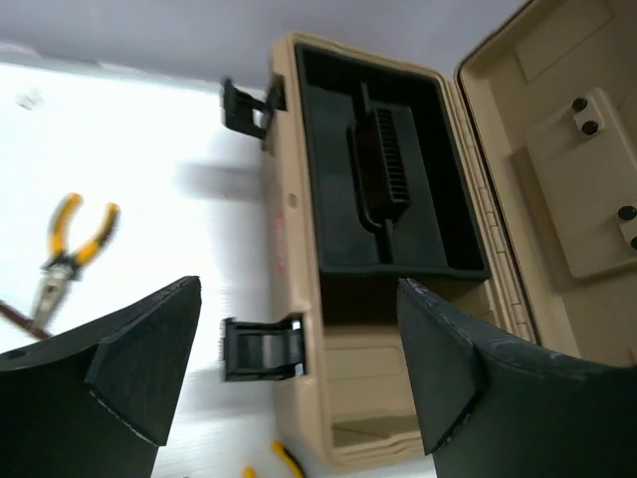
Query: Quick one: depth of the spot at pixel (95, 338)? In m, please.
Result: I'd say 0.088m.
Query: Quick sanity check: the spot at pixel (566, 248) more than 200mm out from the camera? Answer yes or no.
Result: yes
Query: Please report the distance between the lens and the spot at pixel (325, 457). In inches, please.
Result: 11.2in from the camera.
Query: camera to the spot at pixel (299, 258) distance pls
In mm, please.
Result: I'd estimate 339mm.
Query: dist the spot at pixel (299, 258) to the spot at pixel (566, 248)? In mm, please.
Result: Roughly 272mm in a straight line.
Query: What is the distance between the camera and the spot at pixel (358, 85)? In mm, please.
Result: 496mm from the camera.
